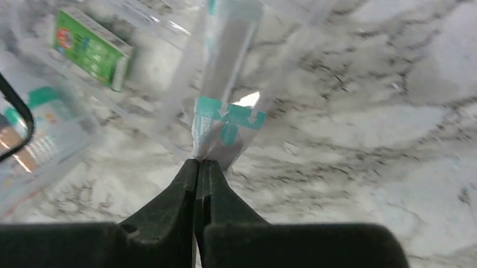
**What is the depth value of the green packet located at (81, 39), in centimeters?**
Approx. 22.7 centimeters

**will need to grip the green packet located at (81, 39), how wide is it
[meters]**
Approx. 0.033 meters

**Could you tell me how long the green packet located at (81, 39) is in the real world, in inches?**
Approx. 2.5 inches

